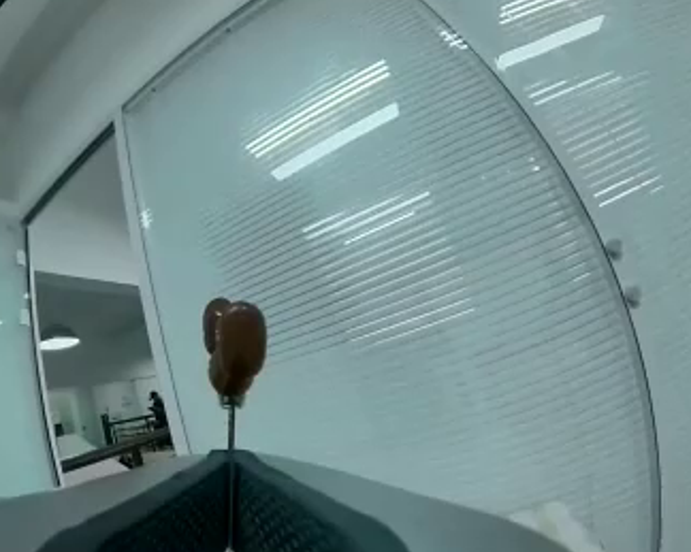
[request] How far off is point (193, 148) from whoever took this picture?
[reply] approximately 0.893 metres
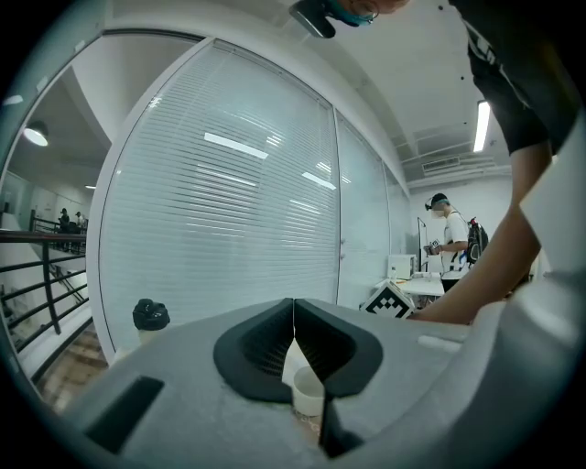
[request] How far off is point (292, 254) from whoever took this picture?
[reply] approximately 0.627 metres
